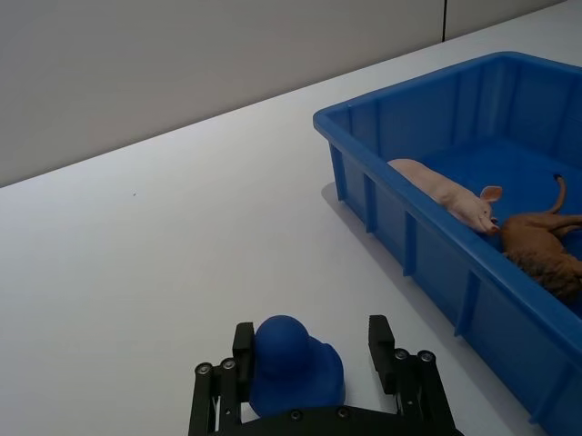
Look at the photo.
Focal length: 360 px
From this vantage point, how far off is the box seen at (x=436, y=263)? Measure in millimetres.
It's 177mm away.
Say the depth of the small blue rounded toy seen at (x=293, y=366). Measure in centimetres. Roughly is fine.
It's roughly 16cm from the lens.
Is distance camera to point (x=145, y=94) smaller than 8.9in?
No.
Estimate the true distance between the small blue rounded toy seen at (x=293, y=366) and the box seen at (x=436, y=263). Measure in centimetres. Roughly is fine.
Close to 9cm.
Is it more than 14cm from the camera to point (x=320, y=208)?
Yes.
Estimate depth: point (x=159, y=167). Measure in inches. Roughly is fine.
Somewhere near 15in.
